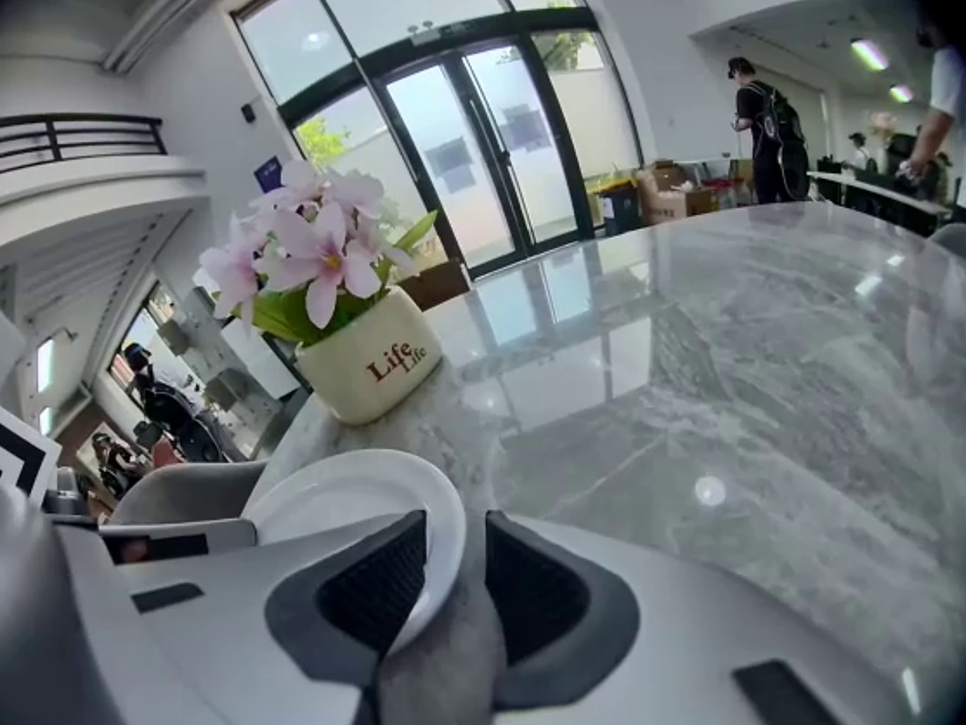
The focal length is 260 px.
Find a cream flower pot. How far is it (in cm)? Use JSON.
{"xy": [365, 366], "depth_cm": 19.1}
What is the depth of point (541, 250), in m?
2.707
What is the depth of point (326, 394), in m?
0.206
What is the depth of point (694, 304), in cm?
16.2
